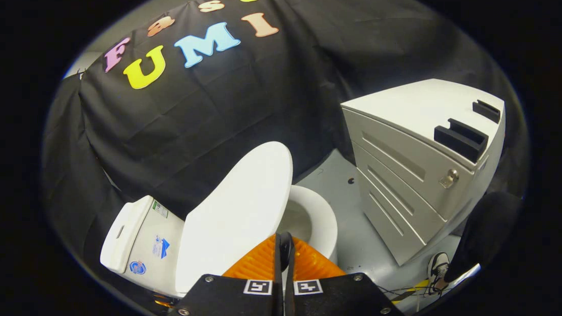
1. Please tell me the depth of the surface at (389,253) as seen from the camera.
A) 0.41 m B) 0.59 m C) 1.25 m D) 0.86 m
A) 0.41 m
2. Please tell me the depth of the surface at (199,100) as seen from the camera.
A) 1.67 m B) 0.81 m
B) 0.81 m
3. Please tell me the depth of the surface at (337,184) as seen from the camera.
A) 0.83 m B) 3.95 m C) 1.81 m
A) 0.83 m
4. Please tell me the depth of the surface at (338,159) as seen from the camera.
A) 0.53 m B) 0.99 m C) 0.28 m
B) 0.99 m
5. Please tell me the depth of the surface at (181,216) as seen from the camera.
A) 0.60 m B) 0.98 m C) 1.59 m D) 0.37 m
B) 0.98 m
